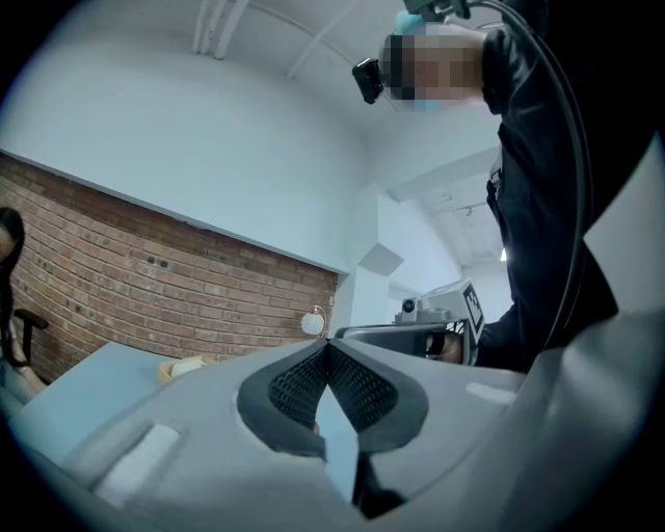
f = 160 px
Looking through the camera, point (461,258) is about 4.379 m away.
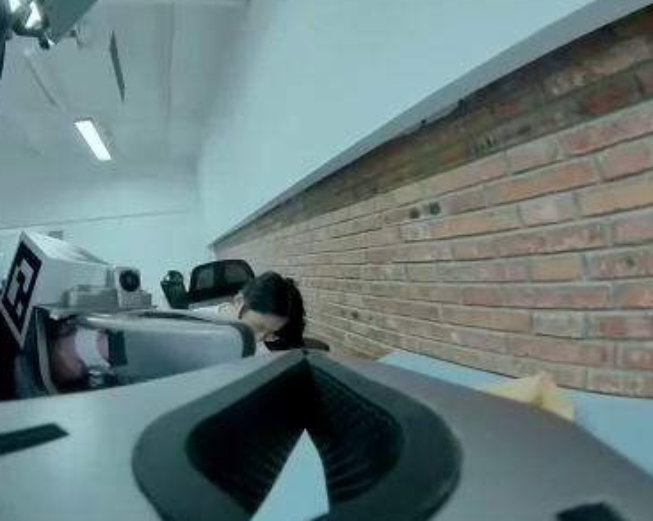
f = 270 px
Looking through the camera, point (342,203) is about 1.064 m away.
